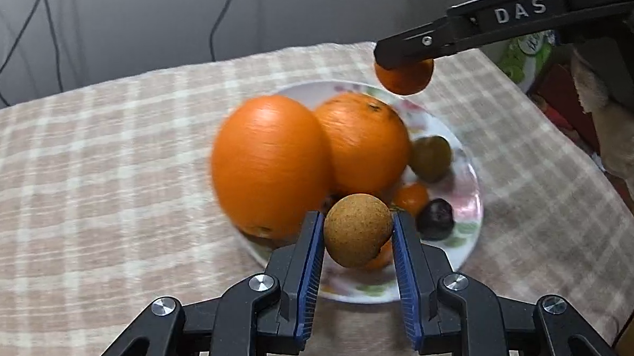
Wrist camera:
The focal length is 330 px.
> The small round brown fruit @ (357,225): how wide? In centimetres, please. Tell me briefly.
The real-world width of the small round brown fruit @ (357,225) is close to 2.2cm.
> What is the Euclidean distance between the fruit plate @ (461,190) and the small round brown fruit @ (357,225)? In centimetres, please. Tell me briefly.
Straight-line distance, the fruit plate @ (461,190) to the small round brown fruit @ (357,225): 13.7cm.
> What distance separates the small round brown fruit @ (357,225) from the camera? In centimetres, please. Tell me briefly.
The small round brown fruit @ (357,225) appears at a camera distance of 10.8cm.
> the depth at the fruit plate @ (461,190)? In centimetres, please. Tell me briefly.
From where the picture was taken, the fruit plate @ (461,190) is about 22.4cm away.
